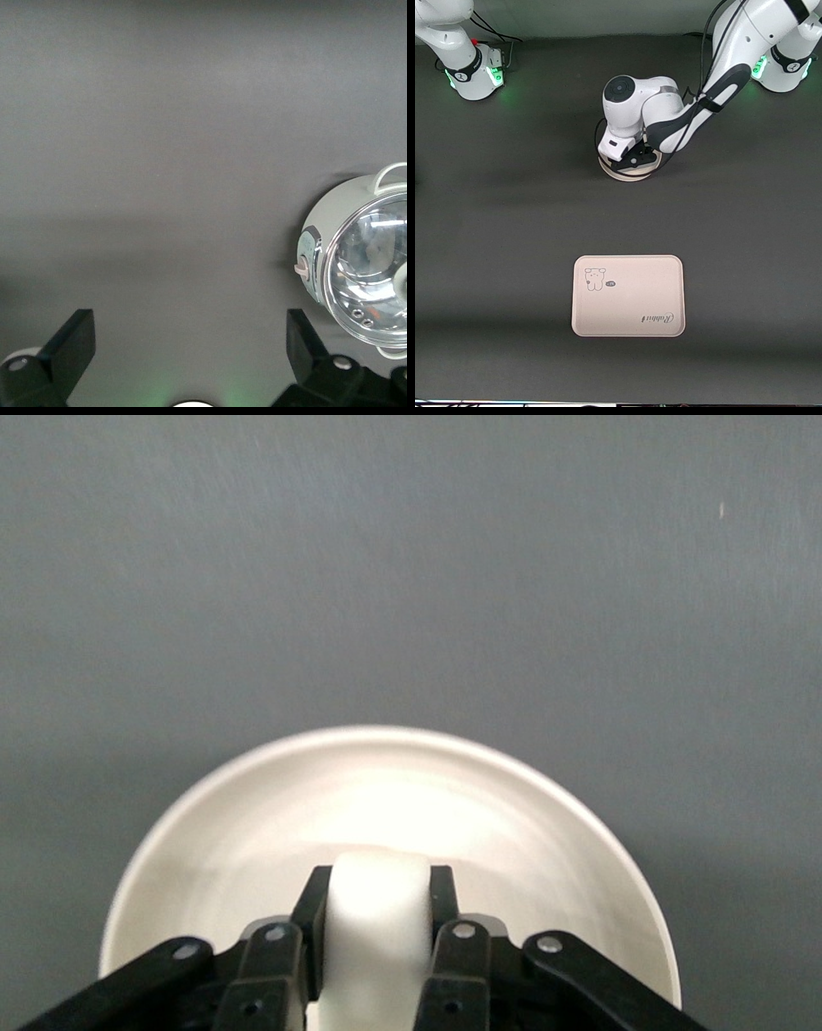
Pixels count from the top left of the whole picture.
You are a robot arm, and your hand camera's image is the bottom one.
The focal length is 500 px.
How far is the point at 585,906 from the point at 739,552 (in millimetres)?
130

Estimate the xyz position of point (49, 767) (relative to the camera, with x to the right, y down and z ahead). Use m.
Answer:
(-0.140, 0.015, 0.189)

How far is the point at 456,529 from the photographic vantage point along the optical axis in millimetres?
170

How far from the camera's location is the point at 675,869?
0.18 meters

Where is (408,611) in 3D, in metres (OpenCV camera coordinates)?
(-0.003, -0.041, 0.174)

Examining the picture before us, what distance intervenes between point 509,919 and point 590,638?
0.10 meters

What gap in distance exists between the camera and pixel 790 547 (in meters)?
0.16

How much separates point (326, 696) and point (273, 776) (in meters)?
0.03

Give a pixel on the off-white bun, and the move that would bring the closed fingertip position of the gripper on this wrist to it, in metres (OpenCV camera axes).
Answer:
(376,919), offset (0.000, -0.012, -0.034)

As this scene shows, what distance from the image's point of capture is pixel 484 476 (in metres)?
0.17

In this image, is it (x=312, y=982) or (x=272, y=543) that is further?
(x=272, y=543)

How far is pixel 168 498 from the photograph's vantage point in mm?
175

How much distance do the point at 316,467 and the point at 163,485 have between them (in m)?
0.06

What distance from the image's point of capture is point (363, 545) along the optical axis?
0.17m

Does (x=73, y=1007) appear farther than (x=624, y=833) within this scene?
No

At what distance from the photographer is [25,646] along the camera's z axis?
184 millimetres

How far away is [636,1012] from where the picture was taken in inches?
3.51

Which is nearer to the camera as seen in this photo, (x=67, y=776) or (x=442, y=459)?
(x=442, y=459)
